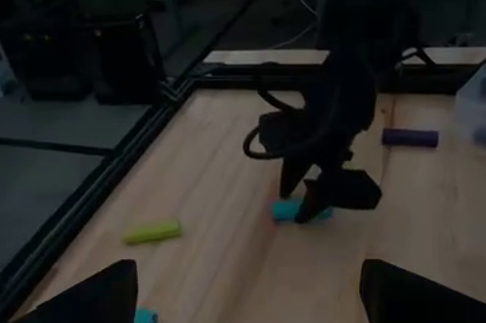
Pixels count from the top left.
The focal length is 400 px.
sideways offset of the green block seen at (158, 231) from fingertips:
left: 8 cm
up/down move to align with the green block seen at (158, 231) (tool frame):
down: 15 cm
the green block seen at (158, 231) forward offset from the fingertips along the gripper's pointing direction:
40 cm
